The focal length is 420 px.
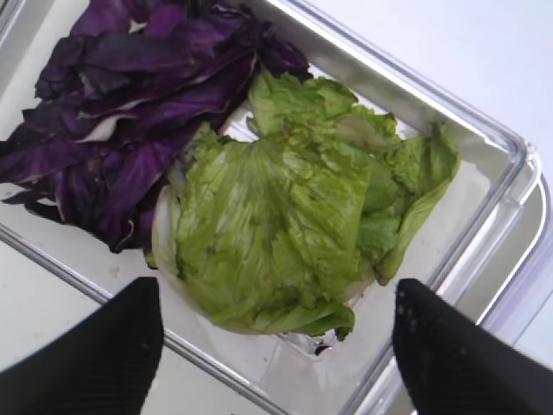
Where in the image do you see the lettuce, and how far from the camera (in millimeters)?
(285, 225), 179 millimeters

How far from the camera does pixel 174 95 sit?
0.178 metres

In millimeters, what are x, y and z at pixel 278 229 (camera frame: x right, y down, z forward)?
(0, 15, 181)

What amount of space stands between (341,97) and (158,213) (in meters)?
0.098

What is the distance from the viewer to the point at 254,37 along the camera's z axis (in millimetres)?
169

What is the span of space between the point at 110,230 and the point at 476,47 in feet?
0.617

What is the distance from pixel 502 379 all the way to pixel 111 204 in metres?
0.161

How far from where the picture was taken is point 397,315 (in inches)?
4.55

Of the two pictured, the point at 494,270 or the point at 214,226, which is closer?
the point at 214,226

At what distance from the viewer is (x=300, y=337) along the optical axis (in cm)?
20.9

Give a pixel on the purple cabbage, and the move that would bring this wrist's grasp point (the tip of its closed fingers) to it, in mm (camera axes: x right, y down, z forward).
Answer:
(130,103), offset (-61, -71, 57)

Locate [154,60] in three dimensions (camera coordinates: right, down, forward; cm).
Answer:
(-5.5, -5.9, 18.6)

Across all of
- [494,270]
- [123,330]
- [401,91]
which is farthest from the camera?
[494,270]

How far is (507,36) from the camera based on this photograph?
0.196 meters

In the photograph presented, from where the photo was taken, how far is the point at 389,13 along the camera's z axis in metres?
0.197

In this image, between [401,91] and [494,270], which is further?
[494,270]

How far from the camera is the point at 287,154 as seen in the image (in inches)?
6.88

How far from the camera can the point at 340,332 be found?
19.4cm

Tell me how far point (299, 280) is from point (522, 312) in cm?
11.4
